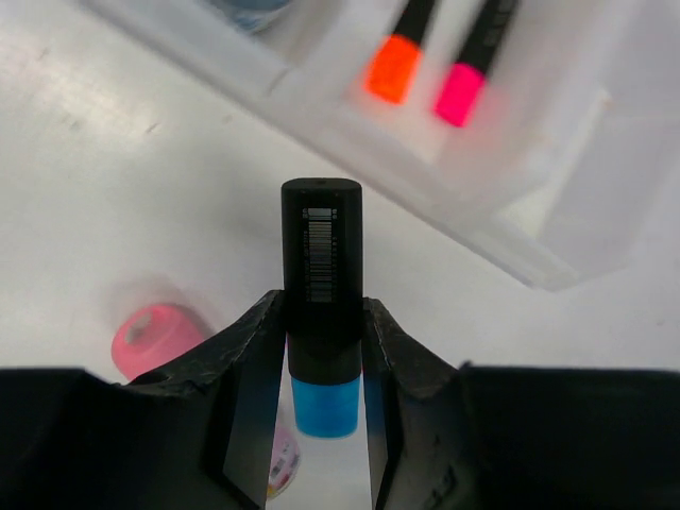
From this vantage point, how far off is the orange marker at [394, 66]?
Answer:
Relative to the camera, the orange marker at [394, 66] sits at a depth of 0.242 metres.
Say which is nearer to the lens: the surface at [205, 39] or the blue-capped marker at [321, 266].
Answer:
For the surface at [205, 39] versus the blue-capped marker at [321, 266], closer to the camera is the blue-capped marker at [321, 266].
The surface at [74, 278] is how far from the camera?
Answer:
The range from the camera to the surface at [74, 278] is 0.222 metres.
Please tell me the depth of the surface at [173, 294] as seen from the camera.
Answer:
In this image, the depth of the surface at [173, 294] is roughly 0.243 metres.
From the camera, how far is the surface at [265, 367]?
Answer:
In this image, the depth of the surface at [265, 367] is roughly 0.083 metres.
